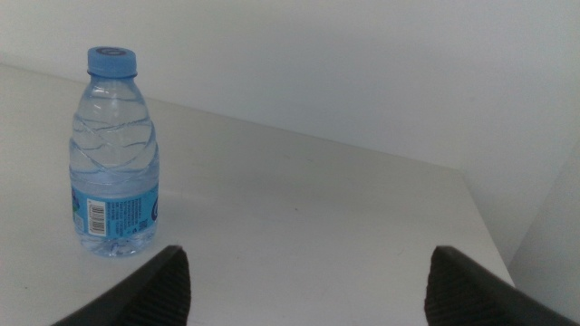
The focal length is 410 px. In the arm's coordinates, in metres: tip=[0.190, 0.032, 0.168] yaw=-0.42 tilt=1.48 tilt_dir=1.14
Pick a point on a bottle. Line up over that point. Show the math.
Bottle: at (113, 149)
Where the gripper would land: below the picture
Gap right in the picture: about -0.128 m
Gap up in the picture: about 0.184 m
Picture right, in the arm's axes = (cos(yaw), sin(yaw)) = (cos(-0.42), sin(-0.42)) = (0.913, -0.408)
Picture up, in the arm's axes = (-sin(yaw), cos(yaw)) = (0.408, 0.913)
Move = gap right * picture right + gap up * picture up = -0.128 * (0.913, -0.408) + 0.184 * (0.408, 0.913) = (-0.042, 0.220) m
Target = tip + move = (0.190, 0.032) + (-0.042, 0.220) = (0.148, 0.252) m
Length of the move = sqrt((-0.042)^2 + 0.220^2) = 0.224 m
Lined up before the move (within 0.02 m)? 0.224 >= 0.02, so no
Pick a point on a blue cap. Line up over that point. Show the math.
Blue cap: at (111, 60)
Where the gripper would land: below the picture
Gap right in the picture: about -0.133 m
Gap up in the picture: about 0.192 m
Picture right, in the arm's axes = (cos(yaw), sin(yaw)) = (cos(-0.42), sin(-0.42)) = (0.913, -0.408)
Picture up, in the arm's axes = (-sin(yaw), cos(yaw)) = (0.408, 0.913)
Move = gap right * picture right + gap up * picture up = -0.133 * (0.913, -0.408) + 0.192 * (0.408, 0.913) = (-0.043, 0.230) m
Target = tip + move = (0.190, 0.032) + (-0.043, 0.230) = (0.147, 0.262) m
Length of the move = sqrt((-0.043)^2 + 0.230^2) = 0.234 m
Lined up before the move (within 0.02 m)? 0.234 >= 0.02, so no
